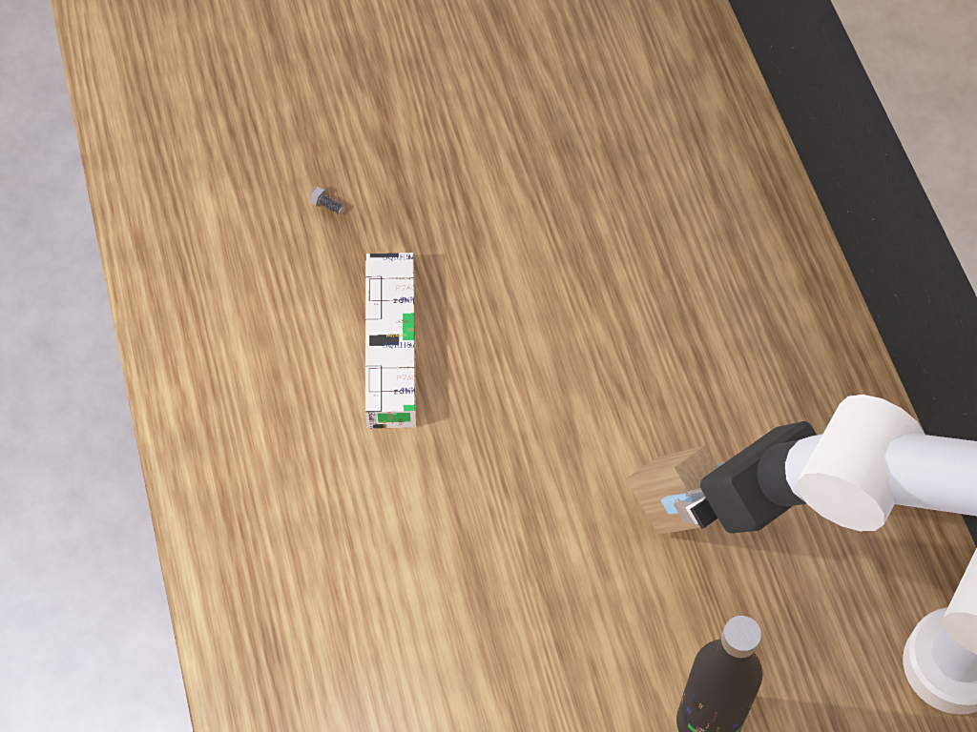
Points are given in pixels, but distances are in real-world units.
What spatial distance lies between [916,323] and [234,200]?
0.741 meters

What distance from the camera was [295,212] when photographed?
1.852 meters

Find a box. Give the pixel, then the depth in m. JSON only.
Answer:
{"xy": [390, 341], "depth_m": 1.728}

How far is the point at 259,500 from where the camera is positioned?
1680mm

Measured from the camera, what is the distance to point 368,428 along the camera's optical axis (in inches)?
67.69

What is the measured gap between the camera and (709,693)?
1435 millimetres

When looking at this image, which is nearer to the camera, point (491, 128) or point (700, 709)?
point (700, 709)

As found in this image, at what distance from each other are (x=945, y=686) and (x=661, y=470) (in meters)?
0.325

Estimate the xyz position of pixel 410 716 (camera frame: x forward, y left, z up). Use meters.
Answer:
(1.572, 0.072, -0.326)

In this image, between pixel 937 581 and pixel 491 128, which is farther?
pixel 491 128

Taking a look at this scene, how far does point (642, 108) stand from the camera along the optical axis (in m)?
1.926

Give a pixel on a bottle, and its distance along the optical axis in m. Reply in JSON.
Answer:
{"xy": [722, 681], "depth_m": 1.418}

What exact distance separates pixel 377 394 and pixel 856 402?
1.802 ft

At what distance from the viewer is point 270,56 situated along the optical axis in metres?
1.960

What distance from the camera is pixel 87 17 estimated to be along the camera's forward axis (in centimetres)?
198.7

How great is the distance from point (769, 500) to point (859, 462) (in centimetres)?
15.7

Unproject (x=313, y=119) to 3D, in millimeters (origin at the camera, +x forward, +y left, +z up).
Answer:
(1915, 198, 279)

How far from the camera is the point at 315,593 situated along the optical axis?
163.2 cm

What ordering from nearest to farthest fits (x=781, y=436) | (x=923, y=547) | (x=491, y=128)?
(x=781, y=436), (x=923, y=547), (x=491, y=128)
